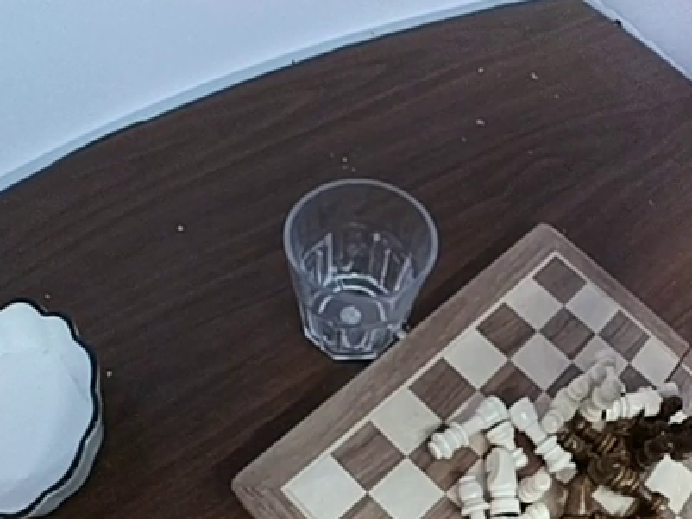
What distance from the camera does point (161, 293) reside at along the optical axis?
1.286 feet

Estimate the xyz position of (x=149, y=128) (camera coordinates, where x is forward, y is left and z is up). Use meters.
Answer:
(0.492, 0.175, 0.118)

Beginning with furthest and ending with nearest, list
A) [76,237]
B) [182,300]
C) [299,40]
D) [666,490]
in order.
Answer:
[299,40], [76,237], [182,300], [666,490]

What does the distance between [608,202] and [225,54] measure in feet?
1.249

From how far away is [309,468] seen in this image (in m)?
0.303

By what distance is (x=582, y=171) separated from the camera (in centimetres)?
48.9

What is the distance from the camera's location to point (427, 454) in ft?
1.015

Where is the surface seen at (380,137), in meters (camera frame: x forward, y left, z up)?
(0.494, -0.028, 0.106)

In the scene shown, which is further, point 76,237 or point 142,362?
point 76,237

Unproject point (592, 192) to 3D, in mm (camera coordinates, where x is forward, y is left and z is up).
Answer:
(475, -214, 62)

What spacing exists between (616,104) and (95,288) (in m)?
0.526

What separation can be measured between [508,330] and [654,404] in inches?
4.14

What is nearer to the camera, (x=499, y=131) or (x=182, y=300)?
(x=182, y=300)

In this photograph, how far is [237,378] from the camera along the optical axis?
0.358 meters

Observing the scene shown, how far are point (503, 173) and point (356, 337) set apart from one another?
0.223 metres

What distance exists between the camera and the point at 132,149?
0.475 m

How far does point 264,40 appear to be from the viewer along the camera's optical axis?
0.551m

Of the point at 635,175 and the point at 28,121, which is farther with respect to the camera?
the point at 635,175

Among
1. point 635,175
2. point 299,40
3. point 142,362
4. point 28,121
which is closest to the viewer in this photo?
point 142,362

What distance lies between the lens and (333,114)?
509 mm

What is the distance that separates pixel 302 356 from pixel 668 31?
66.1 centimetres

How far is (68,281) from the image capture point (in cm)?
39.4

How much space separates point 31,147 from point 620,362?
50.8 centimetres
